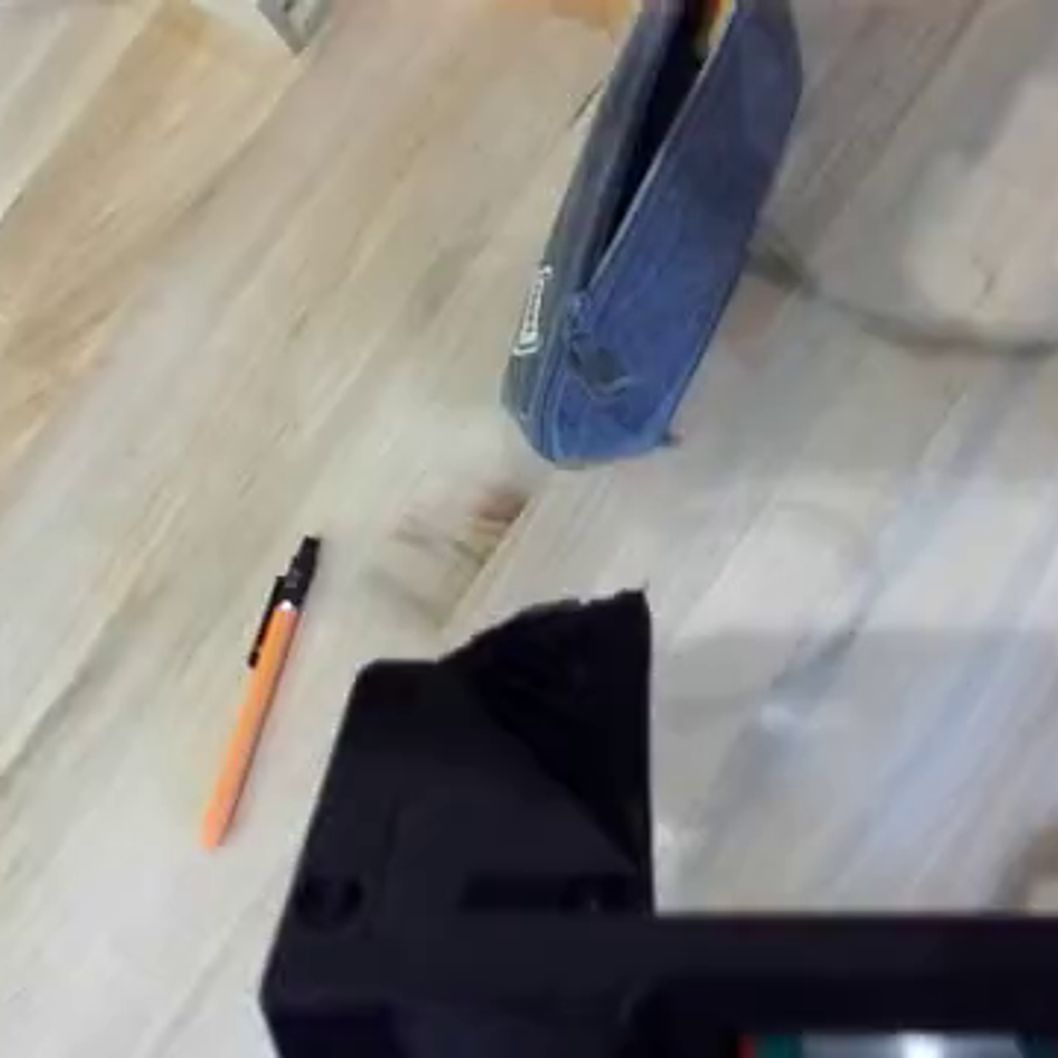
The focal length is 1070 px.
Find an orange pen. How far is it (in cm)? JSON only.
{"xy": [271, 645], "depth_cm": 48.6}
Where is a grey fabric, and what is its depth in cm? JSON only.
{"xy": [645, 260], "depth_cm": 40.9}
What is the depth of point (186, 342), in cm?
52.3
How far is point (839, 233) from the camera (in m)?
0.49
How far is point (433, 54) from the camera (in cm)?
53.1
